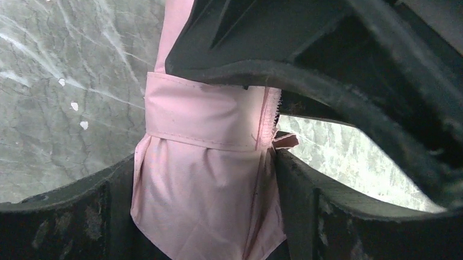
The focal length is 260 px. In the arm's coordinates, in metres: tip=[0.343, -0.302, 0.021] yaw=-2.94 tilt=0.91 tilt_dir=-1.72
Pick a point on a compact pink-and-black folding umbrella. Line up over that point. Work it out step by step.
Compact pink-and-black folding umbrella: pixel (206, 188)
Where the gripper would land: (215, 153)
Offset right in the picture ≈ -0.018 m
Offset up in the picture ≈ -0.008 m
Picture right, in the arm's axes = (cos(yaw), sin(yaw)) = (cos(-2.94), sin(-2.94)) = (-0.980, -0.200)
Picture up, in the arm's axes = (-sin(yaw), cos(yaw)) = (0.200, -0.980)
Move = offset right · picture right + offset up · picture up = -0.018 · (-0.980, -0.200) + (-0.008) · (0.200, -0.980) = (0.016, 0.011) m
Target = tip + move = (0.343, -0.302) + (0.016, 0.011) = (0.359, -0.291) m
Distance to move = √(0.016² + 0.011²) = 0.019 m
Lined up before moving (within 0.02 m)? 0.019 < 0.02, so yes
